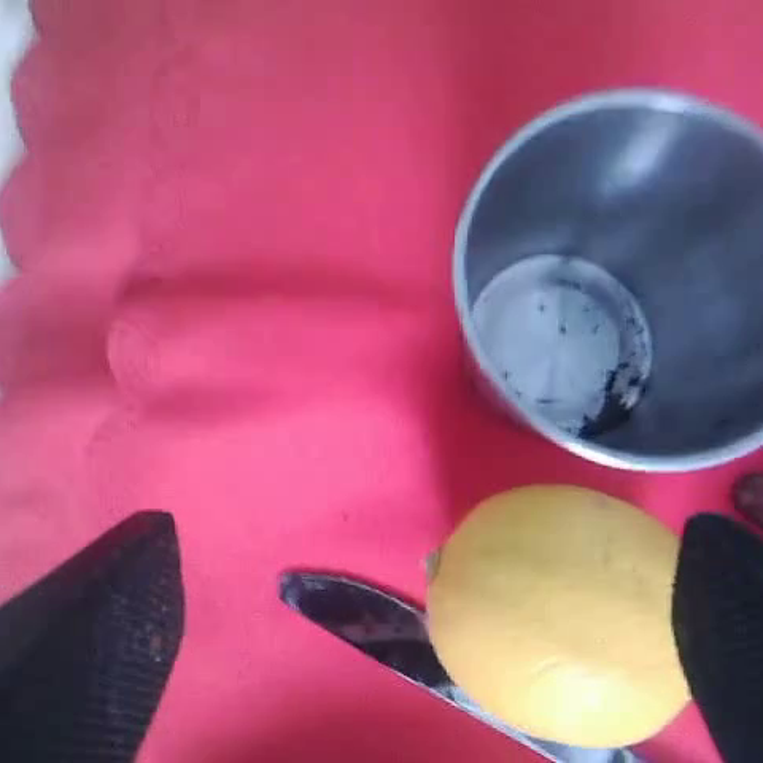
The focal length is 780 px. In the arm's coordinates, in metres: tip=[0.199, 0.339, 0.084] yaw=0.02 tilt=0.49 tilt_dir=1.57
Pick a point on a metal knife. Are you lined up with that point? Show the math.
Metal knife: at (358, 612)
Spot straight below the gripper: (419, 520)
Offset right in the image ≈ -0.015 m
Offset up in the image ≈ -0.024 m
Image right, in the arm's axes = (cos(yaw), sin(yaw)) = (cos(0.02), sin(0.02)) = (1.000, 0.020)
Image up, in the arm's axes = (-sin(yaw), cos(yaw)) = (-0.020, 1.000)
Move = offset right × image right + offset up × image up = -0.015 × (1.000, 0.020) + (-0.024) × (-0.020, 1.000) = (-0.015, -0.024) m
Target = tip + move = (0.199, 0.339) + (-0.015, -0.024) = (0.184, 0.315) m
Length of the move = √((-0.015)² + (-0.024)²) = 0.028 m
Lined up (within 0.02 m)? 0.028 ≥ 0.02, so no
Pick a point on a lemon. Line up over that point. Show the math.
Lemon: at (557, 612)
Spot straight below the gripper: (419, 520)
Offset right in the image ≈ 0.028 m
Offset up in the image ≈ -0.015 m
Image right, in the arm's axes = (cos(yaw), sin(yaw)) = (cos(0.02), sin(0.02)) = (1.000, 0.020)
Image up, in the arm's axes = (-sin(yaw), cos(yaw)) = (-0.020, 1.000)
Move = offset right × image right + offset up × image up = 0.028 × (1.000, 0.020) + (-0.015) × (-0.020, 1.000) = (0.028, -0.014) m
Target = tip + move = (0.199, 0.339) + (0.028, -0.014) = (0.227, 0.325) m
Length of the move = √(0.028² + (-0.014)²) = 0.031 m
Lined up before the move (within 0.02 m)? 0.031 ≥ 0.02, so no
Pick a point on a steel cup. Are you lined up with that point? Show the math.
Steel cup: at (652, 271)
Spot straight below the gripper: (419, 520)
Offset right in the image ≈ 0.062 m
Offset up in the image ≈ 0.070 m
Image right, in the arm's axes = (cos(yaw), sin(yaw)) = (cos(0.02), sin(0.02)) = (1.000, 0.020)
Image up, in the arm's axes = (-sin(yaw), cos(yaw)) = (-0.020, 1.000)
Move = offset right × image right + offset up × image up = 0.062 × (1.000, 0.020) + 0.070 × (-0.020, 1.000) = (0.061, 0.071) m
Target = tip + move = (0.199, 0.339) + (0.061, 0.071) = (0.260, 0.410) m
Length of the move = √(0.061² + 0.071²) = 0.094 m
Lined up (within 0.02 m)? 0.094 ≥ 0.02, so no
